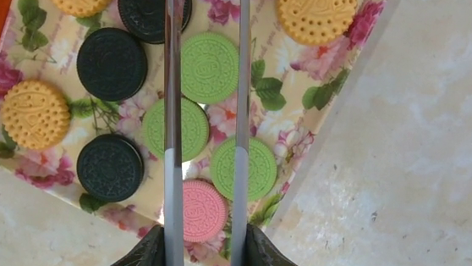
Operator: Based on the image, should the gripper go left or right to approach the black cookie seen at (111, 62)?
Robot: left
Operator: Of the floral tray seen at (300, 72) and the pink cookie seen at (203, 202), which one is closer to the gripper's fingertips?
Robot: the pink cookie
Operator: The black cookie seen at (111, 62) is the goal: which vertical direction on screen gets the pink cookie seen at (203, 202) there?
Robot: up
